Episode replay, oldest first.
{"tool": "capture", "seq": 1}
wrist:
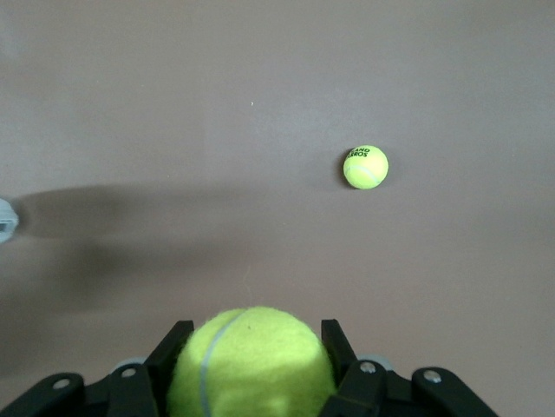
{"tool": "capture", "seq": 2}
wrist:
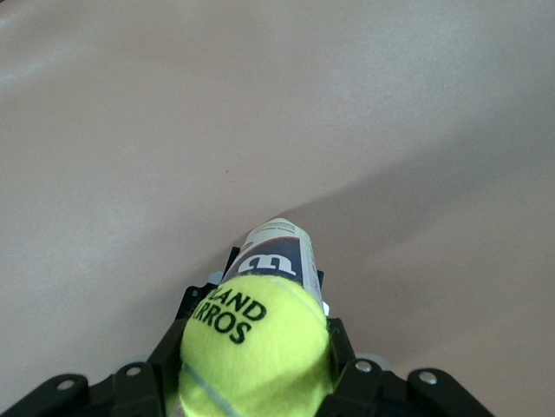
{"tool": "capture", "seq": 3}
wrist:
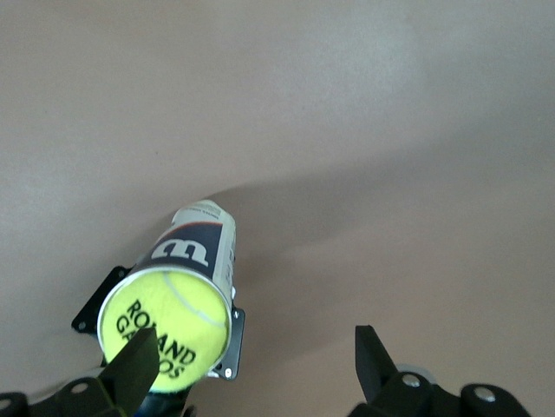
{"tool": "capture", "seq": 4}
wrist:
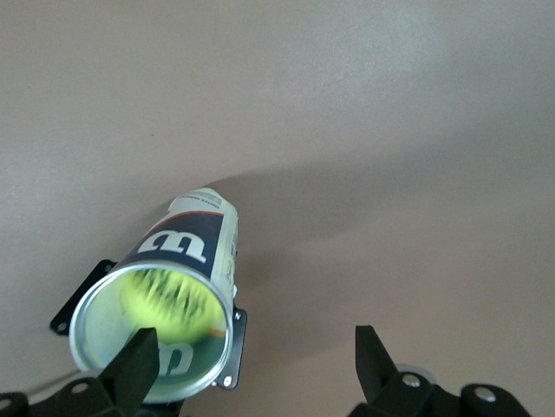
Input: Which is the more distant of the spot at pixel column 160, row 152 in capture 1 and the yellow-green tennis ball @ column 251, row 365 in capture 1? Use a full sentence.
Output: Between the yellow-green tennis ball @ column 251, row 365 in capture 1 and the spot at pixel column 160, row 152 in capture 1, the one that lies farther from the camera is the spot at pixel column 160, row 152 in capture 1.
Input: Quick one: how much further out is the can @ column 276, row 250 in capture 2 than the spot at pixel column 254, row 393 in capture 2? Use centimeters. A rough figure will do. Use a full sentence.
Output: With the spot at pixel column 254, row 393 in capture 2 set to zero depth, the can @ column 276, row 250 in capture 2 sits at 11 cm.
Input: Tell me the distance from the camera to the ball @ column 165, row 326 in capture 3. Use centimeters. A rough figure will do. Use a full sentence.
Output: The camera is separated from the ball @ column 165, row 326 in capture 3 by 18 cm.
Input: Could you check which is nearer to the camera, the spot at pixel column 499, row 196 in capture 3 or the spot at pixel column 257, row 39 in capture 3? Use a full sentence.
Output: In the comparison between the spot at pixel column 499, row 196 in capture 3 and the spot at pixel column 257, row 39 in capture 3, the closer to the camera is the spot at pixel column 257, row 39 in capture 3.
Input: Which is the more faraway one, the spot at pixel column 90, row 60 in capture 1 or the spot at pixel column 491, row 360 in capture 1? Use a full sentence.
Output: For the spot at pixel column 90, row 60 in capture 1 versus the spot at pixel column 491, row 360 in capture 1, the deeper object is the spot at pixel column 491, row 360 in capture 1.
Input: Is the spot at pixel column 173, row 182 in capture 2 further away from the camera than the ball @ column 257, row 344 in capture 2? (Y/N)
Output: Y
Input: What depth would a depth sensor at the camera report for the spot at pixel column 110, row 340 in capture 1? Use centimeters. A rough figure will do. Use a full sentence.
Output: From the lens, the spot at pixel column 110, row 340 in capture 1 is about 58 cm away.
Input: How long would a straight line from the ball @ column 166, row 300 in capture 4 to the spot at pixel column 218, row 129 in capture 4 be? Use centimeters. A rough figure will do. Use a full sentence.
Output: The ball @ column 166, row 300 in capture 4 and the spot at pixel column 218, row 129 in capture 4 are 20 cm apart.
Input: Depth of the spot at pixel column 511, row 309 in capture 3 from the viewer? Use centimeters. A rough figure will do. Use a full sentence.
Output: From where the picture was taken, the spot at pixel column 511, row 309 in capture 3 is about 45 cm away.
